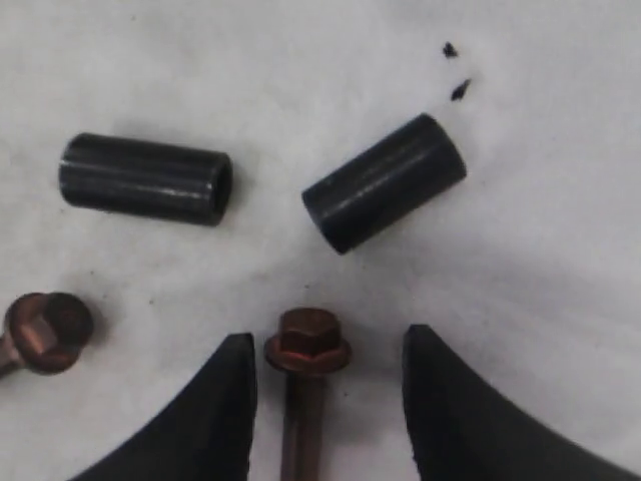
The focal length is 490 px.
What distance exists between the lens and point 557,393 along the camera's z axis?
0.410 ft

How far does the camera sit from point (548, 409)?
0.412ft

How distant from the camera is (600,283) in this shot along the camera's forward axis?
122 mm

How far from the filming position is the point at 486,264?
0.122m

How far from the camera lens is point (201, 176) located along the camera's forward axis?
109 millimetres

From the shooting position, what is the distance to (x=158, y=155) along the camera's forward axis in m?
0.111

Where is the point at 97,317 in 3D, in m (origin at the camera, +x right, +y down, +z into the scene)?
(-0.058, 0.025, 0.128)

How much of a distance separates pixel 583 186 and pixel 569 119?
16 millimetres

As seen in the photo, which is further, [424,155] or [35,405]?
[35,405]

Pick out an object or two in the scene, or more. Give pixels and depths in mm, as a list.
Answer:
- black sleeve [387,183]: 107 mm

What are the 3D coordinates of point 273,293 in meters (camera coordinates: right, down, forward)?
(-0.013, 0.019, 0.126)

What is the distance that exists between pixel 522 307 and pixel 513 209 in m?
0.024

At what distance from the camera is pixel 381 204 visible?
108 mm

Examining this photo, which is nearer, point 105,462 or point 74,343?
point 105,462

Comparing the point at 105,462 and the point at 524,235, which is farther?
the point at 524,235

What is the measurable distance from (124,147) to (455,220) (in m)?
0.079

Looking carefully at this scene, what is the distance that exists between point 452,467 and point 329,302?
0.163 feet

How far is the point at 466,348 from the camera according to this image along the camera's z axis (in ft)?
0.410
